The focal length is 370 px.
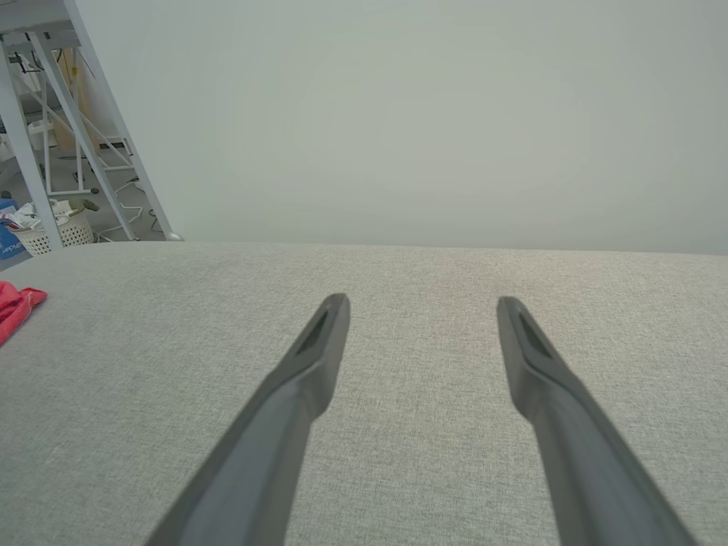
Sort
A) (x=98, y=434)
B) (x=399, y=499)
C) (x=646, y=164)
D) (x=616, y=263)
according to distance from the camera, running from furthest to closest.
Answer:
(x=646, y=164) > (x=616, y=263) > (x=98, y=434) > (x=399, y=499)

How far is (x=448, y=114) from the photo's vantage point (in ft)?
1.827

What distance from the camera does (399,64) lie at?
54.2 cm

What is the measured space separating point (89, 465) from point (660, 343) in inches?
16.70

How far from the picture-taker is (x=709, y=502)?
6.90 inches

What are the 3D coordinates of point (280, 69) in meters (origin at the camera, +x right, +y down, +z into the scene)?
(-0.131, -0.324, 0.608)

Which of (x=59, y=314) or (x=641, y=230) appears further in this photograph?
(x=641, y=230)

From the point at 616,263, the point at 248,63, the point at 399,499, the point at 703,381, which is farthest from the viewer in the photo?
the point at 248,63

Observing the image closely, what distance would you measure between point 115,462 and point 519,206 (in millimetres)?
588

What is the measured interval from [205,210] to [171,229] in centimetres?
12.8

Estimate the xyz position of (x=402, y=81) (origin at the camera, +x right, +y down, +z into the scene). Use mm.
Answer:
(58, -287, 554)

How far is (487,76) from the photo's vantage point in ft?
1.676

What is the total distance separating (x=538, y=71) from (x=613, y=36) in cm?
9.8

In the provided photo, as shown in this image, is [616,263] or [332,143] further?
[332,143]

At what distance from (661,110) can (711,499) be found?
1.633 ft

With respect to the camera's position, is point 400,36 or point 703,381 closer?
point 703,381

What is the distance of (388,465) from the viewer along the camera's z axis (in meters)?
0.226

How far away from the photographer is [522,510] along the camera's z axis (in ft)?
0.628

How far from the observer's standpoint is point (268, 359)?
12.42 inches

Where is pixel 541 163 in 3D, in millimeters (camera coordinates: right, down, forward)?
(275, -170, 549)

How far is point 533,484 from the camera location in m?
0.201

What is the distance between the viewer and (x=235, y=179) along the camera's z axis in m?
0.762

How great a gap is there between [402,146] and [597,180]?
312 millimetres
